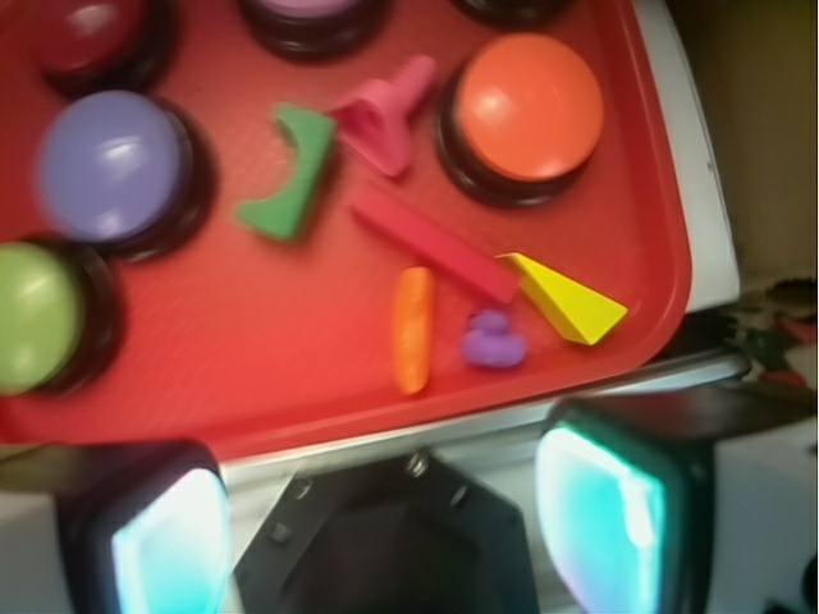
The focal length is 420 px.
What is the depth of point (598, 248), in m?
0.24
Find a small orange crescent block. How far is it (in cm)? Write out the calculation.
Position in the image: (413, 293)
Endpoints: (409, 394), (415, 268)
Size in the image = √((415 - 409)² + (394 - 268)²) = 126 px
Actual size ≈ 6.3 cm
Distance from the camera = focal length × actual size / size in the image = 420 × 6.3 / 126 = 21.0 cm
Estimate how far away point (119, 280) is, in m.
0.22
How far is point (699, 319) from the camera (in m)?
0.24
